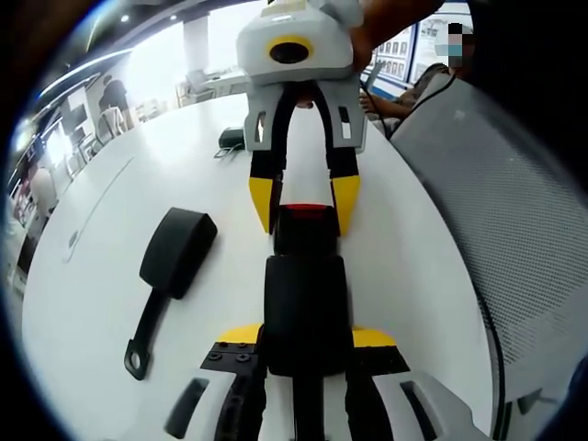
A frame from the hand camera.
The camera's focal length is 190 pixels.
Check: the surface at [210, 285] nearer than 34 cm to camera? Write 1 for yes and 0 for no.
1

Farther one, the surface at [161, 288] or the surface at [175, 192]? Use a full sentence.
When the surface at [161, 288] and the surface at [175, 192] are compared by camera distance, the farther is the surface at [175, 192].

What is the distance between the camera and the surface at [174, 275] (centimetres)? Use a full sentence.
The range from the camera to the surface at [174, 275] is 12.2 cm.

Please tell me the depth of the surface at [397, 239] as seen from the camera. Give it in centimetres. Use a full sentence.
The surface at [397, 239] is at a depth of 17.1 cm.

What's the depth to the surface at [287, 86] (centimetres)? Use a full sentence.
Measured from the camera, the surface at [287, 86] is 12.4 cm away.

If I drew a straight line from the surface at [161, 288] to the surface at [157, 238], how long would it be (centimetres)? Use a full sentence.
The Euclidean distance from the surface at [161, 288] to the surface at [157, 238] measures 4.6 cm.

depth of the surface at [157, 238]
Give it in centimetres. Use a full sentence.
The surface at [157, 238] sits 13.5 cm from the camera.

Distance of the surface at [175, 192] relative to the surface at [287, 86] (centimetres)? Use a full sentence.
The real-world distance between the surface at [287, 86] and the surface at [175, 192] is approximately 19.1 cm.

